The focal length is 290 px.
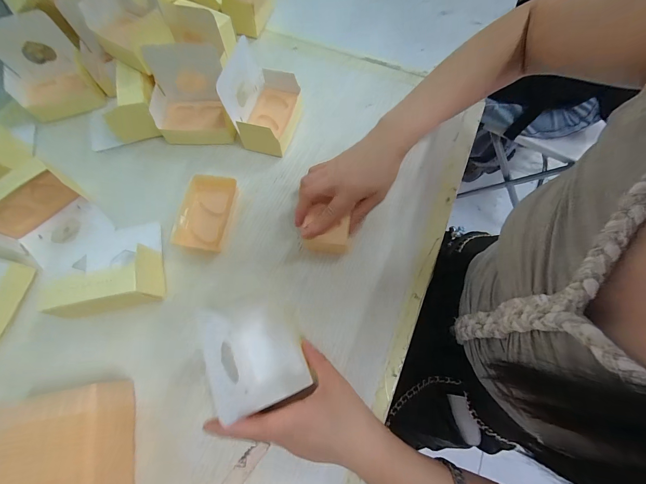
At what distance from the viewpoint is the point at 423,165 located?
41.6 centimetres

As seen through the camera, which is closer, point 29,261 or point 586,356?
point 586,356

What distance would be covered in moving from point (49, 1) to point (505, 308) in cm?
66.8

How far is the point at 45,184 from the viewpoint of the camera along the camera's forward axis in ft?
1.187

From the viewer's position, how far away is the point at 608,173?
19.2 cm

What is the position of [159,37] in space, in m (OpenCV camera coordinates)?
(-0.222, -0.278, 0.396)

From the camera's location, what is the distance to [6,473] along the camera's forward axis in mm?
233

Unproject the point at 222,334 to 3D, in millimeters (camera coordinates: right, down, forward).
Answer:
(-114, 105, 330)

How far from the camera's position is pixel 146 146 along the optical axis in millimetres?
433

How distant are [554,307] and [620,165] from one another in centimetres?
10.1

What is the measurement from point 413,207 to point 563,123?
25.06 inches

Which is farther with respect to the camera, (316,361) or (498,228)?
(498,228)

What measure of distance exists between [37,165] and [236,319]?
304mm

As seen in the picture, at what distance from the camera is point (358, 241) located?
372 millimetres

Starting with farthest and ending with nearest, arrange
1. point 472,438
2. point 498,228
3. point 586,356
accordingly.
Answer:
1. point 498,228
2. point 472,438
3. point 586,356

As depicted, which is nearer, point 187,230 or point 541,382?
point 541,382

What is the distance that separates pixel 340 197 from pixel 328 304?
129 mm

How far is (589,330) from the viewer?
0.608 feet

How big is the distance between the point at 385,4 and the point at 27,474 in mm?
787

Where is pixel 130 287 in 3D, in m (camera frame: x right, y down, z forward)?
(-0.198, 0.047, 0.299)

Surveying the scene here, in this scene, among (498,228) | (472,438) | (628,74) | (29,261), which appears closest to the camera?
(628,74)

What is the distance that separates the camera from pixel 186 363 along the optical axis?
0.322 m

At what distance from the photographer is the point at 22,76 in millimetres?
434
